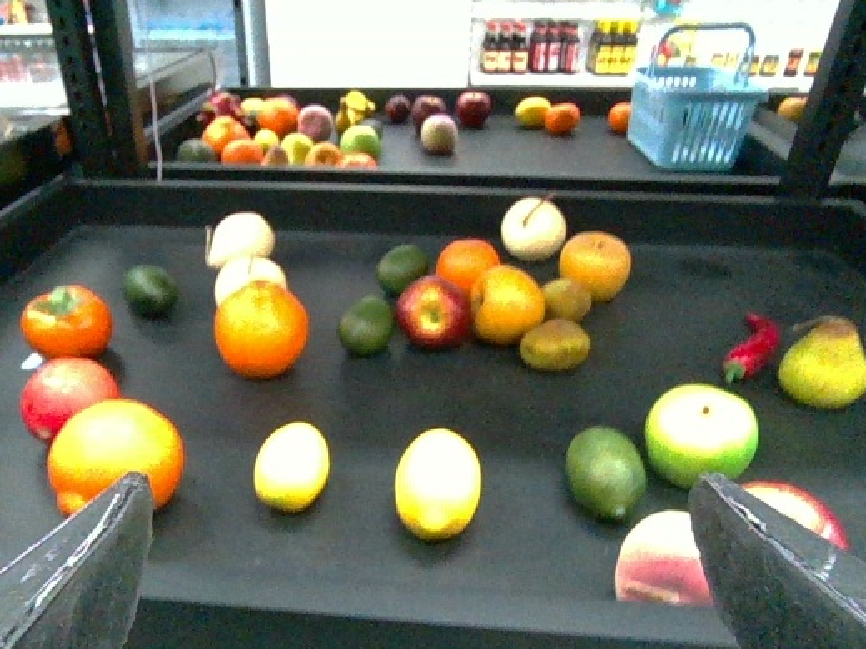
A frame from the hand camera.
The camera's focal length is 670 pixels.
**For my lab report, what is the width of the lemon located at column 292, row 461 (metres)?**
The lemon located at column 292, row 461: about 0.059 metres.

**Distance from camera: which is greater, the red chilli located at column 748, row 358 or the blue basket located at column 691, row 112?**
The blue basket is further away.

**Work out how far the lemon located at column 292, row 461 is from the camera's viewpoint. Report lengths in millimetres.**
Looks like 524 millimetres.

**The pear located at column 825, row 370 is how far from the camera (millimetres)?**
It's roughly 628 millimetres from the lens.

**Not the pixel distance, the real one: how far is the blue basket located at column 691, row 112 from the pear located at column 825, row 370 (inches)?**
Roughly 34.9 inches in a straight line.

